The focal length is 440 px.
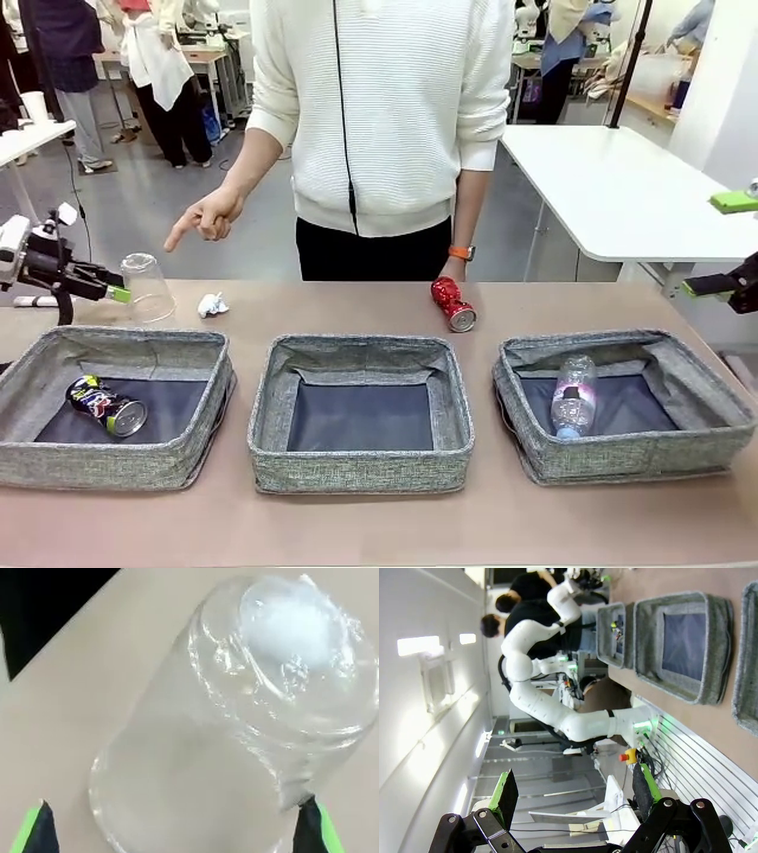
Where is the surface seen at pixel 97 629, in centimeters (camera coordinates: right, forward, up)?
(-5.1, 23.8, 4.5)

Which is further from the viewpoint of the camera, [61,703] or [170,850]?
[61,703]

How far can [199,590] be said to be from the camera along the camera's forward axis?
27.7cm

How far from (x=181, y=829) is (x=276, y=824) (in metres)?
0.047

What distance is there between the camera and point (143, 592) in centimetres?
26.3

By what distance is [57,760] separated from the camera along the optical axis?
0.192 metres

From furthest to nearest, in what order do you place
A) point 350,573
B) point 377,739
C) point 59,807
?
1. point 350,573
2. point 377,739
3. point 59,807

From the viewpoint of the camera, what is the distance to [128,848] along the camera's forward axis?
17.8 centimetres

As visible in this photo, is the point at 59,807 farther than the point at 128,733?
No

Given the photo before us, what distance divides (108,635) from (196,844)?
0.123m

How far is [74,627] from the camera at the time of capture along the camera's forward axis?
0.235 m

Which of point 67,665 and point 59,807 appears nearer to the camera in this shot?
point 59,807

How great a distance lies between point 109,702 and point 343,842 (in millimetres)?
137

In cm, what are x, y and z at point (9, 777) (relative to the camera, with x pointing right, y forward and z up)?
(-7.9, 18.1, -3.0)

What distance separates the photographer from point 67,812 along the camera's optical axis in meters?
0.180

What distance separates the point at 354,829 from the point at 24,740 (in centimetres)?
16.9

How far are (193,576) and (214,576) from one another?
0.015 m

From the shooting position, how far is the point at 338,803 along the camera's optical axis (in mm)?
217

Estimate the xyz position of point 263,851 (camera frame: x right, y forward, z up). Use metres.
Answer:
(0.034, 0.193, -0.064)

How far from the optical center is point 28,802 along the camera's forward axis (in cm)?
17.8

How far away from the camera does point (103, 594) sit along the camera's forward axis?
0.254 meters

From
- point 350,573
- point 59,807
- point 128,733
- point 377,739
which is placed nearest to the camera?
point 59,807

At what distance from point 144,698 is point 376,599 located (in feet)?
0.733
